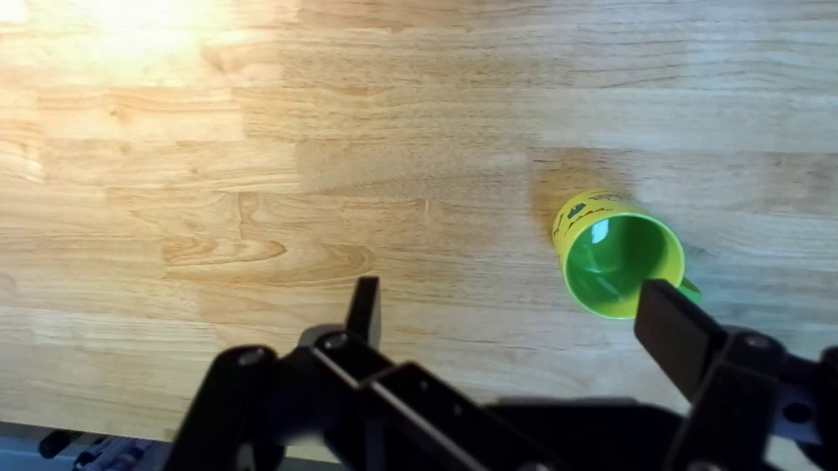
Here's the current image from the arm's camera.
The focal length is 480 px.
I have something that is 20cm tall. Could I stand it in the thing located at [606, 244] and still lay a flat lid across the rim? no
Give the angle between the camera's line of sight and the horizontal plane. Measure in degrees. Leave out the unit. 71
